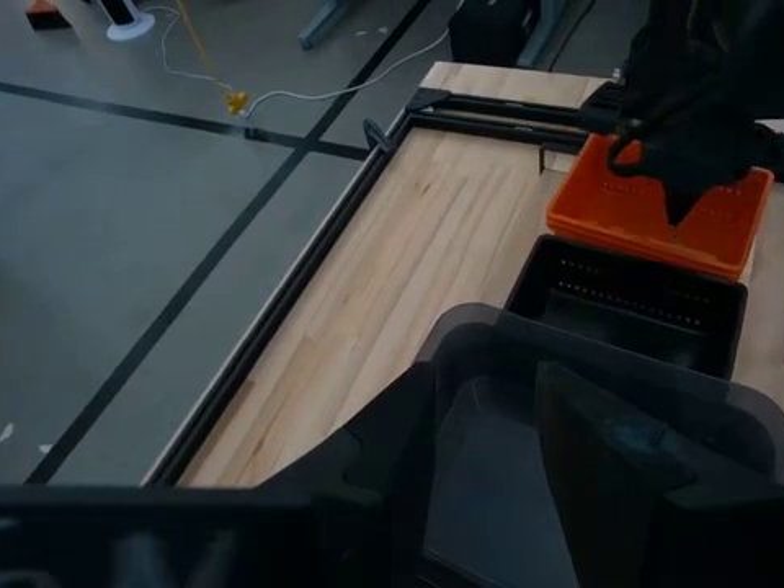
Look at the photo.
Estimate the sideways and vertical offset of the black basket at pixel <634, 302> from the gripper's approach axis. 14.3 cm right, 9.4 cm down
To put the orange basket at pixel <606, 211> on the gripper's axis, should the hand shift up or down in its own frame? down
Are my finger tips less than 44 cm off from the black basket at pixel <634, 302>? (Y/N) Y
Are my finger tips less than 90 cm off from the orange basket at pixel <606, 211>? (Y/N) Y
